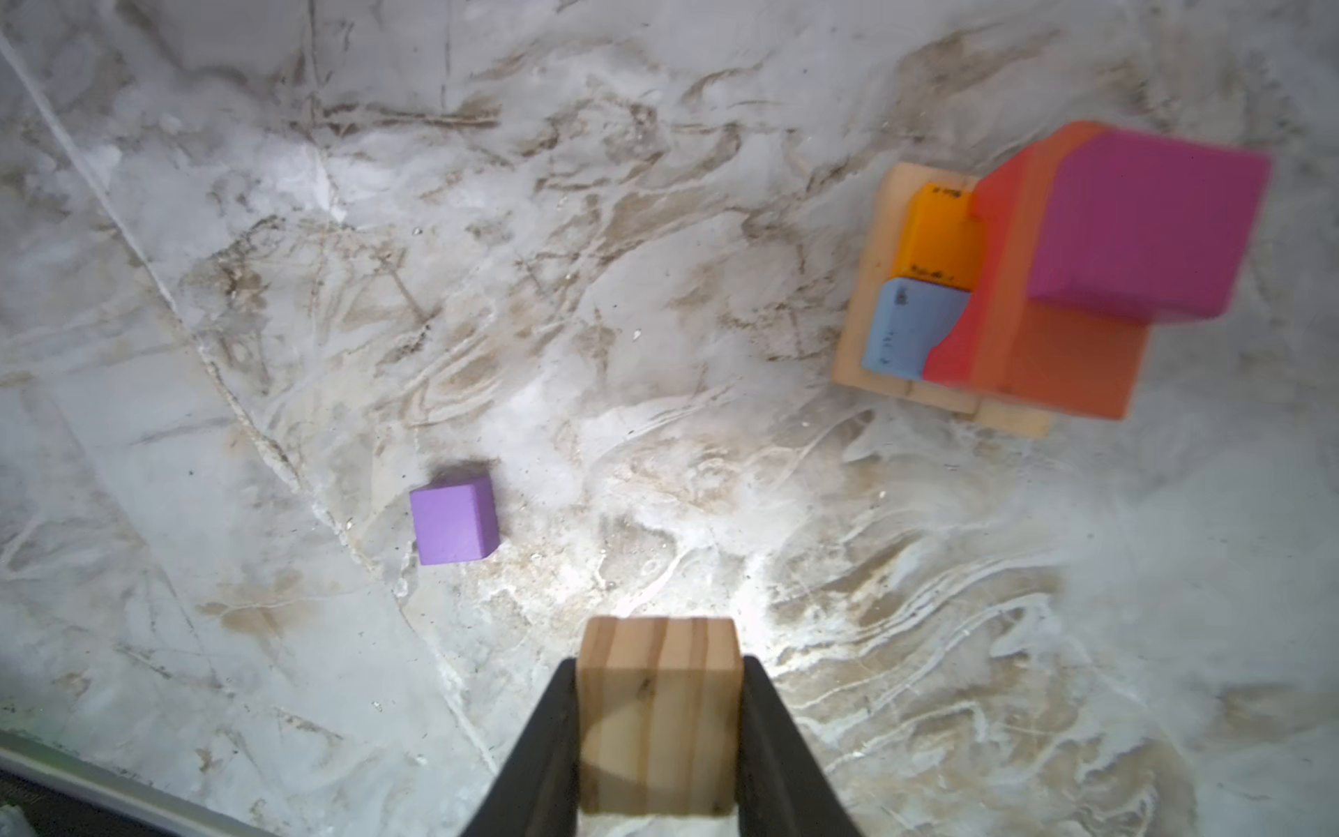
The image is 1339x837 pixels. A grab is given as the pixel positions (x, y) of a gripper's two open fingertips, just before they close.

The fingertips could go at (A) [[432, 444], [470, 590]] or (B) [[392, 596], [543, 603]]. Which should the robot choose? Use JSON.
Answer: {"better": "A", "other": "misses"}

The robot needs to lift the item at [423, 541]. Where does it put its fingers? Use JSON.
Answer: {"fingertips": [[407, 524], [517, 508]]}

